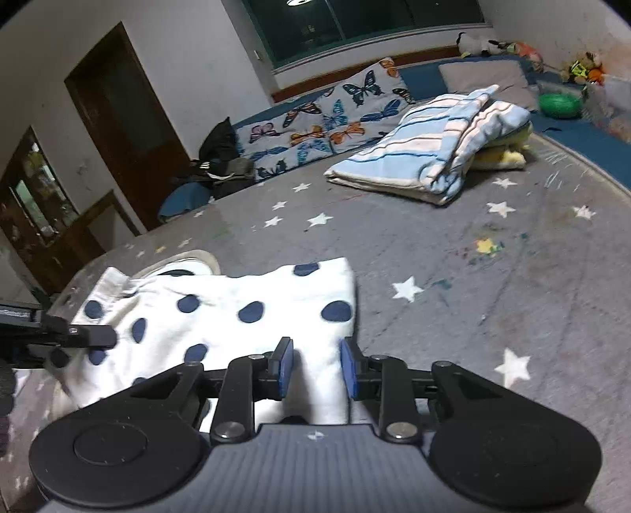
depth at the grey star-patterned table cover at (454, 253): 20.9 centimeters.
the folded blue-and-white striped cloth at (434, 154) z distance from camera: 25.8 centimeters.
camera range to the spot at (159, 272): 40.9 centimeters.
